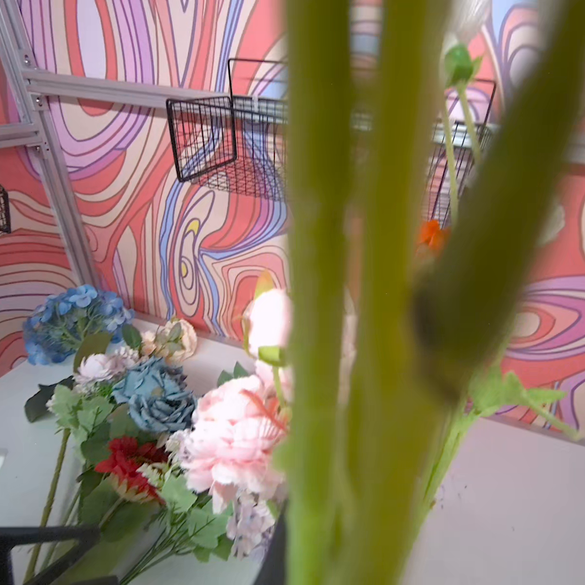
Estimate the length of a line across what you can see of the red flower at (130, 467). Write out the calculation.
Physical size ≈ 6.8 cm
Endpoints: (125, 498), (135, 438)
Apparent size = sqrt((135 - 125)^2 + (498 - 438)^2) = 61 px
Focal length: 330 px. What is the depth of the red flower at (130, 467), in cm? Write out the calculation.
Depth = focal length * physical size / apparent size = 330 * 6.8 / 61 = 36.8 cm
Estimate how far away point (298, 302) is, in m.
0.070
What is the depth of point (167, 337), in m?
0.669
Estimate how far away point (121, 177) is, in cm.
67.4
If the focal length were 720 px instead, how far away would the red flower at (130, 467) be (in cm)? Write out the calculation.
Depth = focal length * physical size / apparent size = 720 * 6.8 / 61 = 80.3 cm
